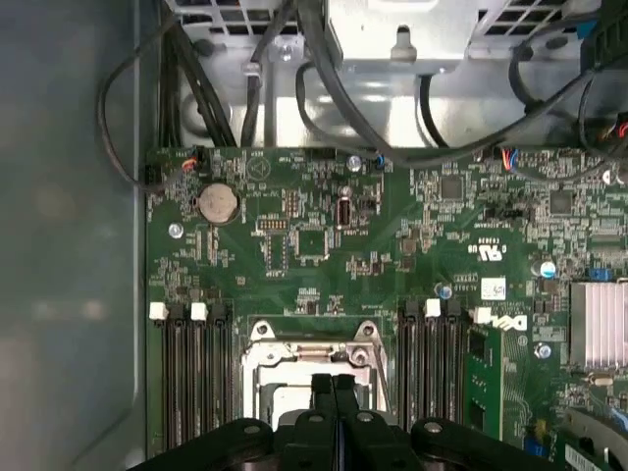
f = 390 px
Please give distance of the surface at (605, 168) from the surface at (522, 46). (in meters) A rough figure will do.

0.08

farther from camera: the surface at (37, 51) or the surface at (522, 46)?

surface at (522, 46)

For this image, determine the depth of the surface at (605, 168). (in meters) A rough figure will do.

0.20

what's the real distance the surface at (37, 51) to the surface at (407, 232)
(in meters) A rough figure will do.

0.17

